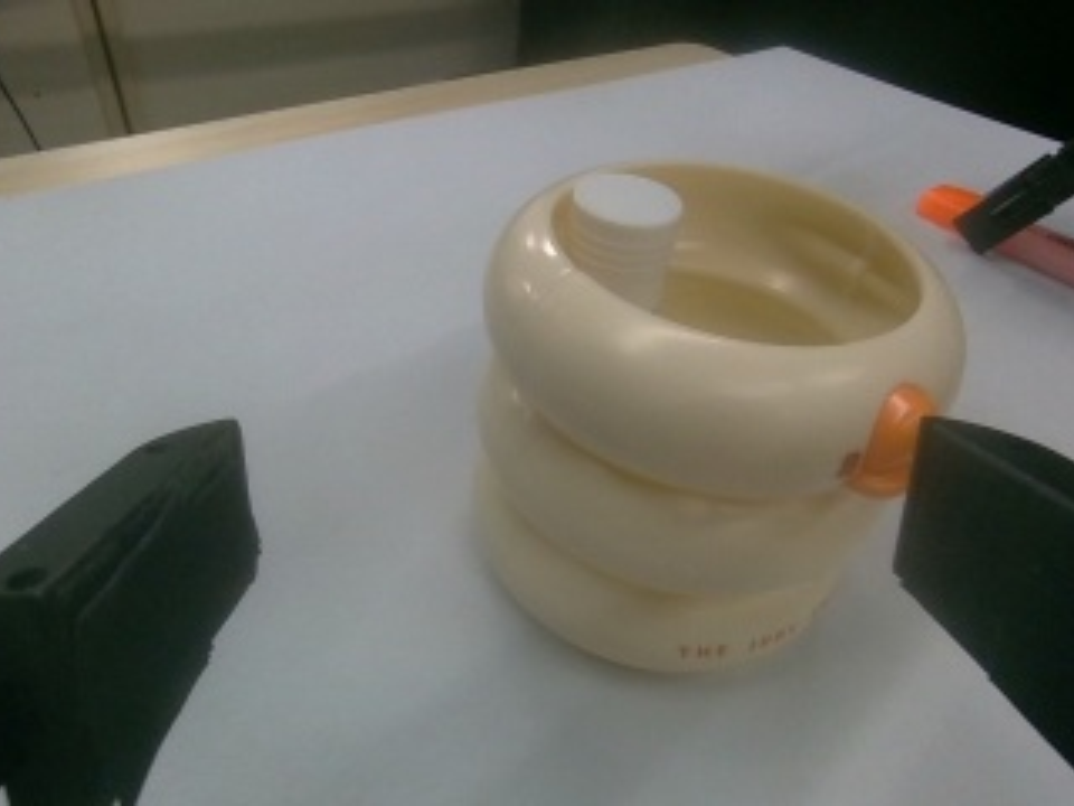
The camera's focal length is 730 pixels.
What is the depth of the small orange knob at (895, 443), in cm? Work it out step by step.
Actual size ≈ 2.0 cm
Edges: (872, 495), (919, 390)
Size in pixels = sqrt((919 - 872)^2 + (495 - 390)^2) = 115 px
Distance = focal length * actual size / size in pixels = 730 * 2.0 / 115 = 12.7 cm
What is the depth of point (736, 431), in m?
0.126
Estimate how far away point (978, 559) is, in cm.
8.3
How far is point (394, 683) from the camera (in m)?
0.181
